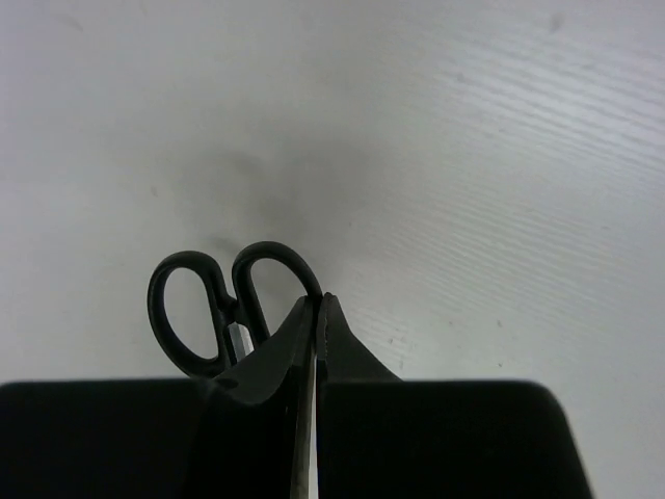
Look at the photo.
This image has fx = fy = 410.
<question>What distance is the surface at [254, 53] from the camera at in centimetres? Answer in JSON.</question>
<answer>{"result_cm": 17.2}</answer>
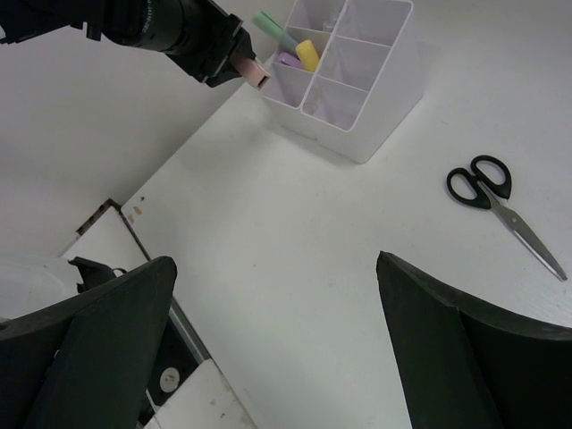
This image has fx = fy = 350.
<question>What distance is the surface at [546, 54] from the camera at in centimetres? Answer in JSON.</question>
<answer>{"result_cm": 44.1}</answer>
